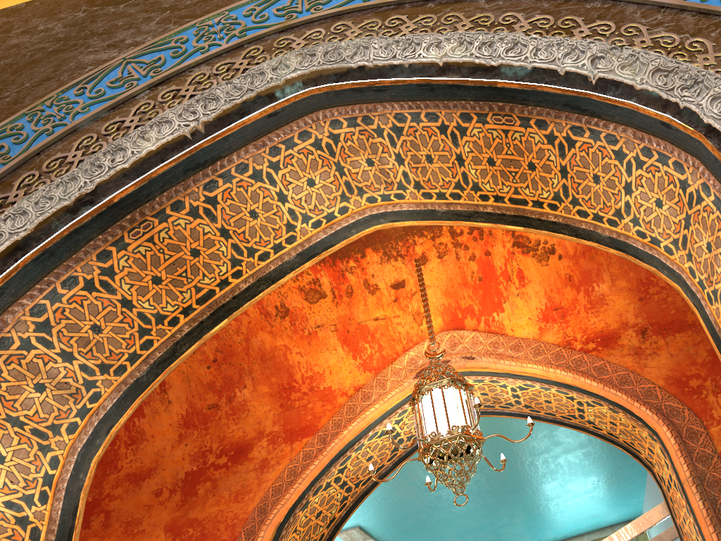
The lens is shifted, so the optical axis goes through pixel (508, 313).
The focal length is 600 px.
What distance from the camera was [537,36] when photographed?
304 centimetres

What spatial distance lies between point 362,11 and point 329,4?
0.27 meters

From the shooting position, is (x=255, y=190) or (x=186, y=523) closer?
(x=255, y=190)

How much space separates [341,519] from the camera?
20.5ft

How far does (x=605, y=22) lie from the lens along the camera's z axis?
316 cm

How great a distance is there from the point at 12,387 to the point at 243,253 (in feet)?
4.34

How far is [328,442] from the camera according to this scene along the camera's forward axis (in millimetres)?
5609

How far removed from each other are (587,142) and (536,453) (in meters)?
5.84

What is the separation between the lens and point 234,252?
12.0ft

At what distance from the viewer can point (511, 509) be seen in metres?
9.90

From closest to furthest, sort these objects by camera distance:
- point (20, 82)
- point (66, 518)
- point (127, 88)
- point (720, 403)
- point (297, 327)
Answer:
1. point (66, 518)
2. point (127, 88)
3. point (20, 82)
4. point (720, 403)
5. point (297, 327)

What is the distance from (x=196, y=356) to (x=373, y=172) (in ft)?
10.7

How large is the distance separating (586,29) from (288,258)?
231 centimetres

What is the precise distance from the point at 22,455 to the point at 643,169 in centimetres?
343

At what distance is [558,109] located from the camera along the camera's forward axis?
3.04m

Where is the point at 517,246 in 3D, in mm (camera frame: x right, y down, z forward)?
(113, -653, 5817)

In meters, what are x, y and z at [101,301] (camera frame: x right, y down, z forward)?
(-2.17, -0.07, 3.23)

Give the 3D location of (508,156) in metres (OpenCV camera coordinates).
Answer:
(0.00, -0.90, 3.45)

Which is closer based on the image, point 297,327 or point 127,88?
point 127,88

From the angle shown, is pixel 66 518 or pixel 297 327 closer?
pixel 66 518

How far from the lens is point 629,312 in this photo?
587 centimetres

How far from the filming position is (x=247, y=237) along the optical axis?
367 centimetres

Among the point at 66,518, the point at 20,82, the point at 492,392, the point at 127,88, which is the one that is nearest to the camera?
the point at 66,518
